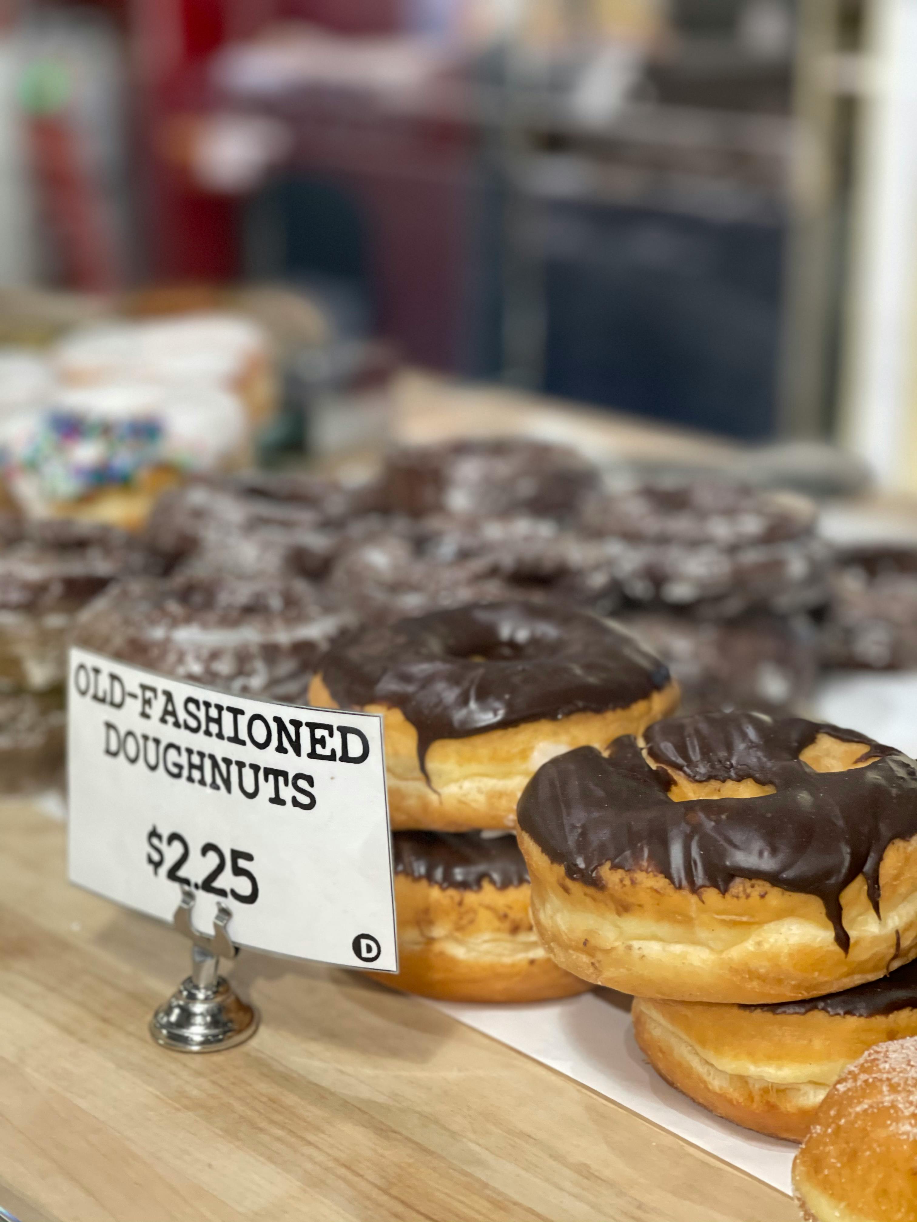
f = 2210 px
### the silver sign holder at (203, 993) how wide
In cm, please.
2.1 centimeters

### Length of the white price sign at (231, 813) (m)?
0.090 meters

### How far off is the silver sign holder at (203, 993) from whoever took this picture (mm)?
543 millimeters

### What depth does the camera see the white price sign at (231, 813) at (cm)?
53.2 centimeters

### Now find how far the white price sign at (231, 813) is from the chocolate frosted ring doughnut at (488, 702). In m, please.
0.067 meters

